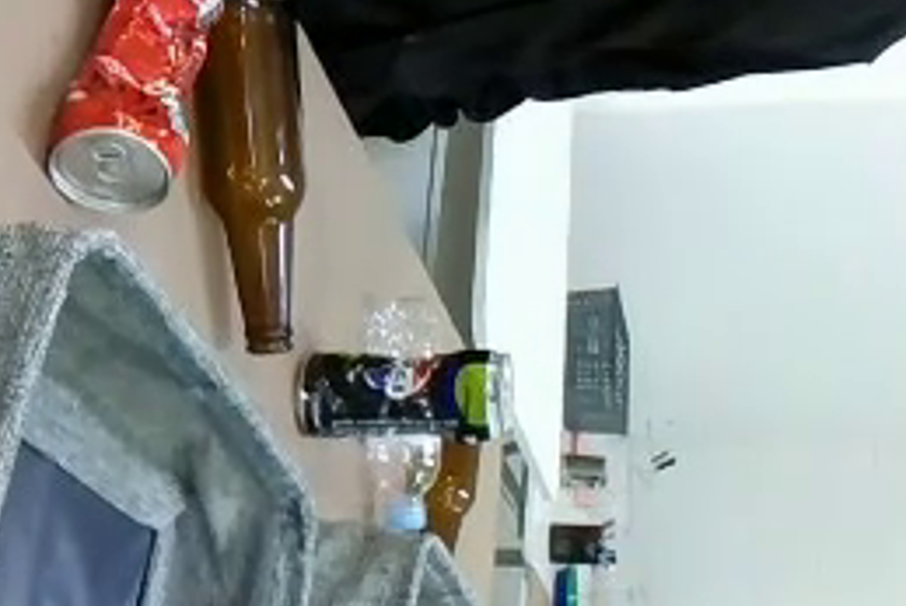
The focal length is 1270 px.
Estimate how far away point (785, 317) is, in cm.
349.9
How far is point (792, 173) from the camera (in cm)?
303.5
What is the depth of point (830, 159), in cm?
294.9
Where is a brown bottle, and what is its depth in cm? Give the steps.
Position in the image: (250, 162)
Endpoints: (200, 173), (301, 169)
Span in the image = √((301 - 200)² + (173 - 169)²) = 101 px
True span ≈ 5.4 cm
Depth = focal length × true span / span in the image = 1270 × 5.4 / 101 = 67.9 cm
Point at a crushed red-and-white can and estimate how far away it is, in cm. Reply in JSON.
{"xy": [138, 71], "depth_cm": 51.9}
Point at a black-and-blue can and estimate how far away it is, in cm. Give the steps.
Position in the image: (393, 394)
Endpoints: (299, 395), (501, 395)
Span in the image = 501 - 299 = 202 px
True span ≈ 12.7 cm
Depth = focal length × true span / span in the image = 1270 × 12.7 / 202 = 79.8 cm
